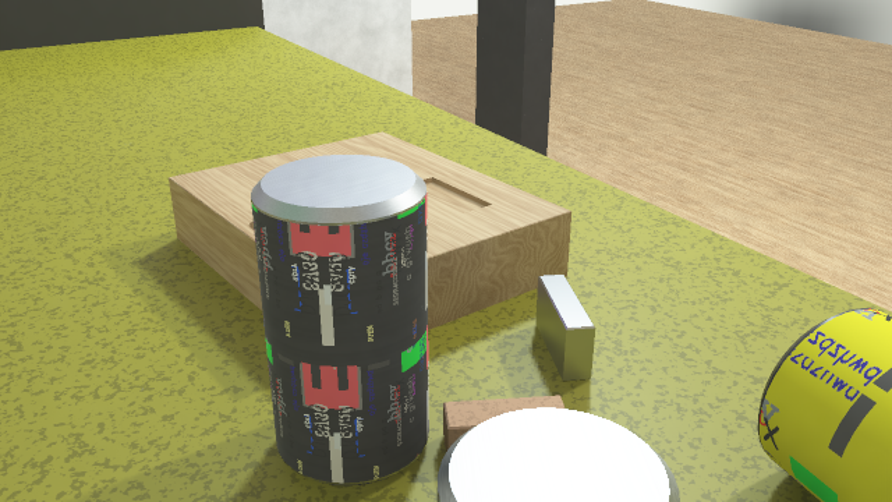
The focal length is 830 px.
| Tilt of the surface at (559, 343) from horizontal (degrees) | 90 |
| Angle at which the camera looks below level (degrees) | 25 |
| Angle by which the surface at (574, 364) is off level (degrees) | 90 |
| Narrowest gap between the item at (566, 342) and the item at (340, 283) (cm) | 7.5 |
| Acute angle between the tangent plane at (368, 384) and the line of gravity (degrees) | 0 |
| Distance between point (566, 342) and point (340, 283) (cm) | 14.3 |
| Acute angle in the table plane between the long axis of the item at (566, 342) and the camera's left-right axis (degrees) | 82 |
